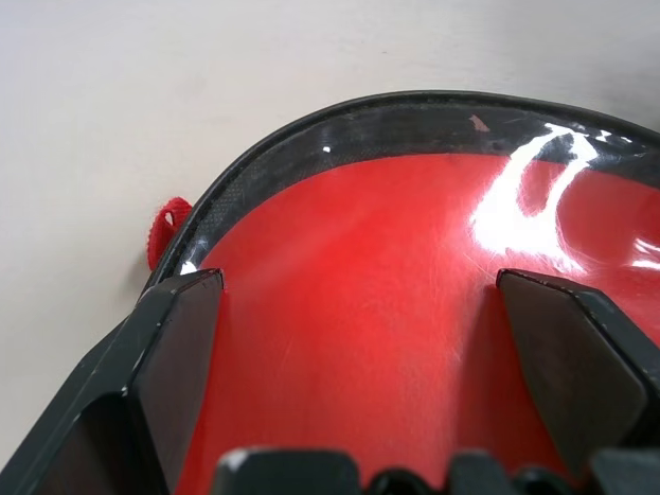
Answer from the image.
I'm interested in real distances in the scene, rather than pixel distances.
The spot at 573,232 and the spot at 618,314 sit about six centimetres from each other.
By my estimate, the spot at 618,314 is seven centimetres from the camera.
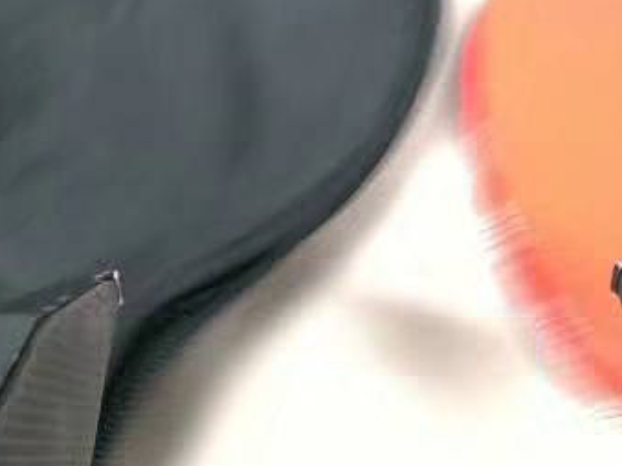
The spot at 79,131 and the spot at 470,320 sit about twelve centimetres from each other.
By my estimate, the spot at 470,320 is eighteen centimetres from the camera.
